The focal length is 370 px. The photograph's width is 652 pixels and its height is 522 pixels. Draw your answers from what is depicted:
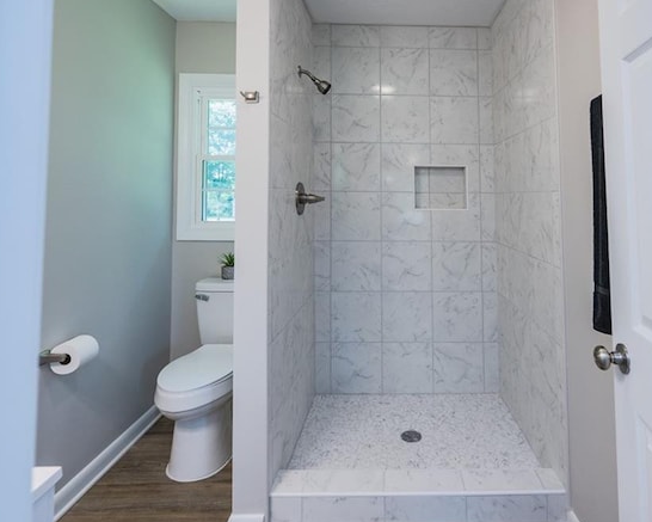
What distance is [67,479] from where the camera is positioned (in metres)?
1.62

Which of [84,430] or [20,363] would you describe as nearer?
[20,363]

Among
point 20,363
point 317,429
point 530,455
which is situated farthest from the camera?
point 317,429

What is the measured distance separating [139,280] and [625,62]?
2326 millimetres

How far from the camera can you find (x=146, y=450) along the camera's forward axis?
2.04m

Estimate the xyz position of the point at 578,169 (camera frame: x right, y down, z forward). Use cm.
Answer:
(90, -32, 133)

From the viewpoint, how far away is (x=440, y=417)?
210 cm

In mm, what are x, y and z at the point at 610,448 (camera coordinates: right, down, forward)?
(894, 589, 1137)

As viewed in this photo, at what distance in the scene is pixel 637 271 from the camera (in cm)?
76

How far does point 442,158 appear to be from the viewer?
237 centimetres

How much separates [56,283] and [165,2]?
189cm

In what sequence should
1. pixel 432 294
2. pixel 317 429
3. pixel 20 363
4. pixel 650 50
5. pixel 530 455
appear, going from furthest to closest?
pixel 432 294 → pixel 317 429 → pixel 530 455 → pixel 650 50 → pixel 20 363

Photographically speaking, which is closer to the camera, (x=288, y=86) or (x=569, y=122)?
(x=569, y=122)

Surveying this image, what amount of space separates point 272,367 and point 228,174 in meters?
1.67

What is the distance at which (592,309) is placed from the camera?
1191 mm

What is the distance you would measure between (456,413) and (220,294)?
158 centimetres

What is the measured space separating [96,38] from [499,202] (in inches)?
91.6

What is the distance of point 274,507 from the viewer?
1436mm

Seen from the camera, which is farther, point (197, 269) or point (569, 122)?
point (197, 269)

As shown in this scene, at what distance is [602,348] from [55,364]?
196 centimetres

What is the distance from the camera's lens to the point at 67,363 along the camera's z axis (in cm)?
160

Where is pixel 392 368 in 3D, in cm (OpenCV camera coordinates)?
(43, 70, 240)

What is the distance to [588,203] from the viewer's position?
1.28m
